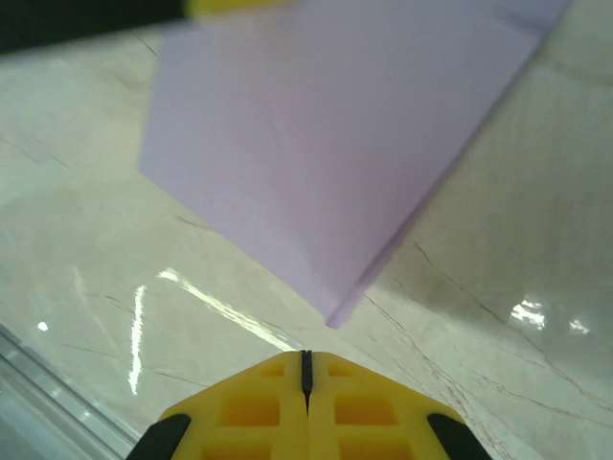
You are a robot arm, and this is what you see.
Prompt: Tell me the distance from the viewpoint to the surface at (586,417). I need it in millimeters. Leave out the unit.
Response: 97

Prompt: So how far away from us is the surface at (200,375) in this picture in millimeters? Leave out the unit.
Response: 173

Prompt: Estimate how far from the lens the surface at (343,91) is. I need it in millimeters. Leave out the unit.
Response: 99

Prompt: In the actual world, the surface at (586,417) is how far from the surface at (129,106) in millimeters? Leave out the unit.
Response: 172

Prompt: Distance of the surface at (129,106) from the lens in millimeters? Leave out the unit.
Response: 138

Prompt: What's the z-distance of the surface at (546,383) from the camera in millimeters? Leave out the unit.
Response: 100

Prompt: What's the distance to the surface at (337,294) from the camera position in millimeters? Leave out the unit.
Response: 122

